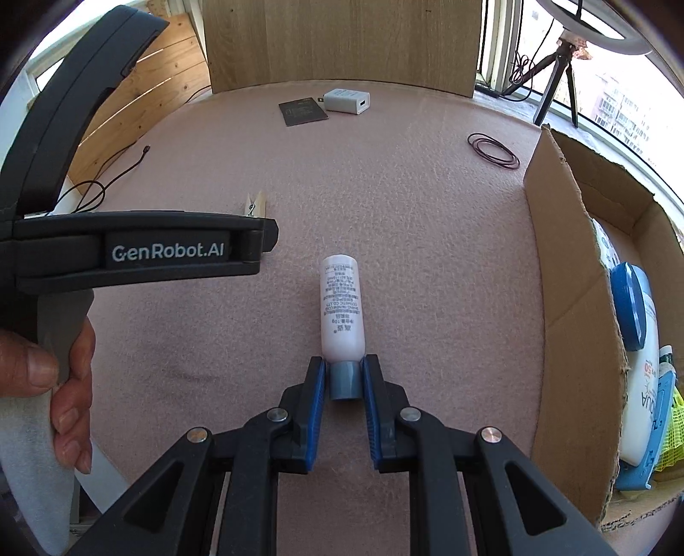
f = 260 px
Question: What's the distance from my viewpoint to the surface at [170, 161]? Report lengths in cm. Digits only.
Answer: 26.3

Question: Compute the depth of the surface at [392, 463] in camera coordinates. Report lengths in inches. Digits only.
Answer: 2.5

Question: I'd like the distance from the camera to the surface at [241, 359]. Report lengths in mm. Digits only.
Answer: 133

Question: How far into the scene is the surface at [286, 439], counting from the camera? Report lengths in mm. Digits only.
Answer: 70

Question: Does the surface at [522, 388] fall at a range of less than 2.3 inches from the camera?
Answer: no

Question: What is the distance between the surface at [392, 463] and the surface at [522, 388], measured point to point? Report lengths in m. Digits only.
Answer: 0.096

